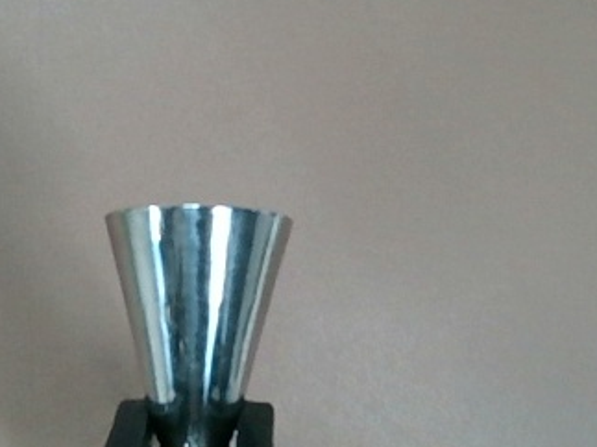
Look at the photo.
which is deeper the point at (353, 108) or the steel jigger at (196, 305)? The point at (353, 108)
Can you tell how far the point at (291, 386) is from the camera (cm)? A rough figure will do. 37cm
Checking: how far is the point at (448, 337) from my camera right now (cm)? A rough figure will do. 39cm
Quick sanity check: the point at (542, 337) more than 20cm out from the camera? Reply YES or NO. YES
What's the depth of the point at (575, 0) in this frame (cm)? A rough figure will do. 41cm
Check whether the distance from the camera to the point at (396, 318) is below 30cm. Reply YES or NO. NO
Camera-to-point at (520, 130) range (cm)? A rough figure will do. 40cm
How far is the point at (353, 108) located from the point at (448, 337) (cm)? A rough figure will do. 13cm
